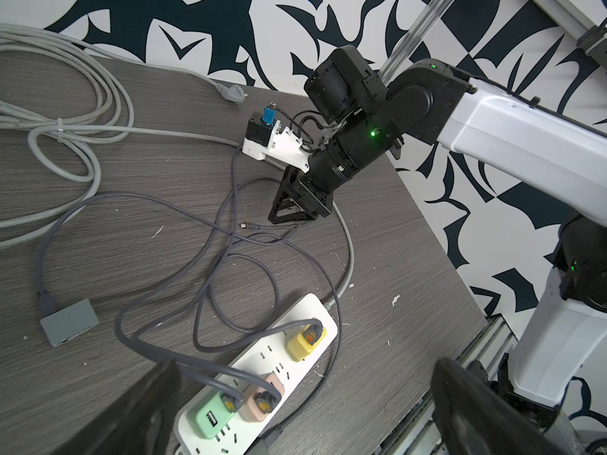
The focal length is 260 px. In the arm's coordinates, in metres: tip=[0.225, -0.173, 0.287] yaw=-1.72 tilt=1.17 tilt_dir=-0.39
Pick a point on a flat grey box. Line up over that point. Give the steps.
Flat grey box: at (68, 323)
Spot straight below the gripper: (193, 413)
Gap right in the picture ≈ -0.129 m
Gap up in the picture ≈ 0.071 m
Picture right, in the arm's axes = (cos(yaw), sin(yaw)) = (cos(-1.72), sin(-1.72)) = (-0.149, -0.989)
Picture up, in the arm's axes = (-sin(yaw), cos(yaw)) = (0.989, -0.149)
Move = gap right × picture right + gap up × picture up = -0.129 × (-0.149, -0.989) + 0.071 × (0.989, -0.149) = (0.089, 0.117) m
Target = tip + move = (0.225, -0.173) + (0.089, 0.117) = (0.314, -0.056) m
Distance to move = √(0.089² + 0.117²) = 0.147 m
Lined up to begin with (within 0.02 m)? 0.147 ≥ 0.02, so no
